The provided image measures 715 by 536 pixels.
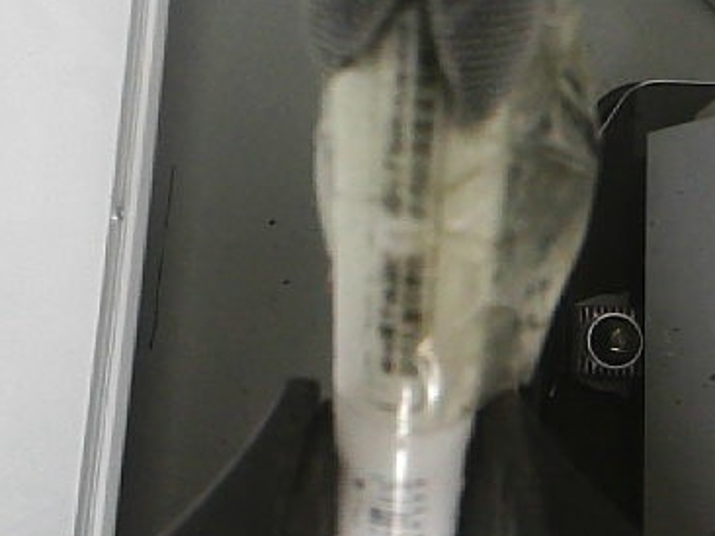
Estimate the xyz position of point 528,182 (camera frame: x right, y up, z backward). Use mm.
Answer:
(16, 8, -87)

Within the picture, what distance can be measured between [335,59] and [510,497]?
4.3 cm

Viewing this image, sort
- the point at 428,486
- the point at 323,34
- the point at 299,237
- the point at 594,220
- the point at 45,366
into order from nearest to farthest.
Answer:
1. the point at 323,34
2. the point at 428,486
3. the point at 45,366
4. the point at 594,220
5. the point at 299,237

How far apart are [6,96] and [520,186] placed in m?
0.294

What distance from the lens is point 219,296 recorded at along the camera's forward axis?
1016 mm

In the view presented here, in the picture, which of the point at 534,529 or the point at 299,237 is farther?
the point at 299,237

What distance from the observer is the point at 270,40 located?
41.60 inches

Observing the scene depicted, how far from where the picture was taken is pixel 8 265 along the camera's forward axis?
0.341 metres

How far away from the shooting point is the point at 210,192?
103.2 centimetres

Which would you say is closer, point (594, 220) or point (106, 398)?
point (106, 398)

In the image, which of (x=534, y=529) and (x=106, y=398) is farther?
(x=106, y=398)

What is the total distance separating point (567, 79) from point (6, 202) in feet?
0.951

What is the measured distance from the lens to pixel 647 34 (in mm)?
1052

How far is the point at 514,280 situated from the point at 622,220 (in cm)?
83.3

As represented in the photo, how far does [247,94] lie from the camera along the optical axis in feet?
3.439

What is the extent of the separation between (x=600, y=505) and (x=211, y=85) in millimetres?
1004

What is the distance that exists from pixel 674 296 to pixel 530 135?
73.2 centimetres

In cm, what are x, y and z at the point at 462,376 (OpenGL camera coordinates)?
(1.0, -1.1, -9.4)

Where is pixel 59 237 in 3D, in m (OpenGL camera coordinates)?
(-0.109, 0.011, -0.359)

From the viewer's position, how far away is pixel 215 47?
105.6cm

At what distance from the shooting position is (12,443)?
1.127 ft

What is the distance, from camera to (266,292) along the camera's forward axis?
1.015 metres

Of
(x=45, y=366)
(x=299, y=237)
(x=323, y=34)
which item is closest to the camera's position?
(x=323, y=34)
